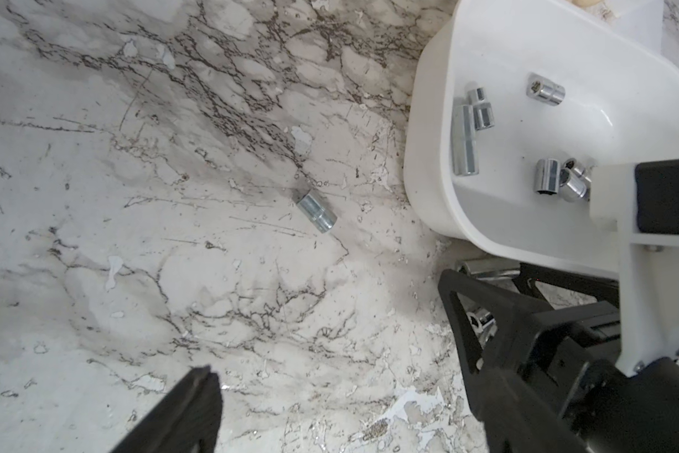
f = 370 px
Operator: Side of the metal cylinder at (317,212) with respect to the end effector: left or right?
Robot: Left
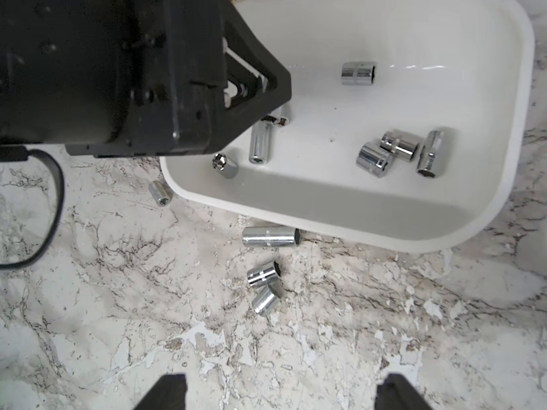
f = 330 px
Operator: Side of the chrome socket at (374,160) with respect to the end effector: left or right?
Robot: Right
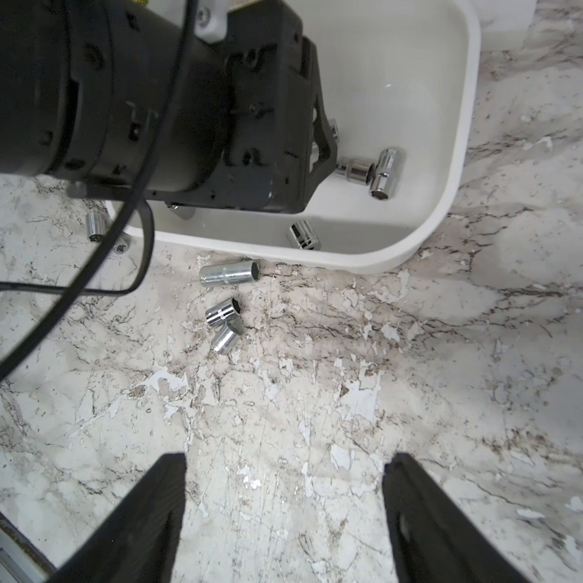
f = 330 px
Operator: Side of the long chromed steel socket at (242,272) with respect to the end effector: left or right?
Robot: Left
